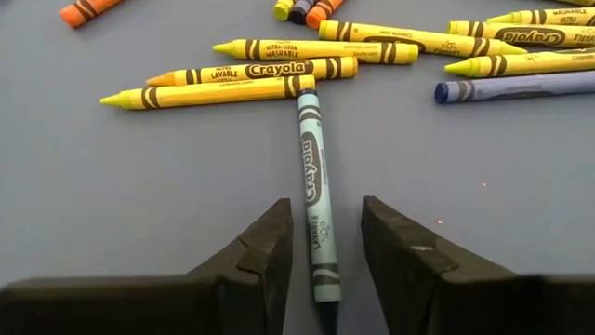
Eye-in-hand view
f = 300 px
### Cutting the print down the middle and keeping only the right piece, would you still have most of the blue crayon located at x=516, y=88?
yes

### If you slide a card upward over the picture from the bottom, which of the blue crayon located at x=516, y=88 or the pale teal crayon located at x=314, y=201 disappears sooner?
the pale teal crayon

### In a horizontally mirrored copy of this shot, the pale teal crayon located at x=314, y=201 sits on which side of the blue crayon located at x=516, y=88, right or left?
right

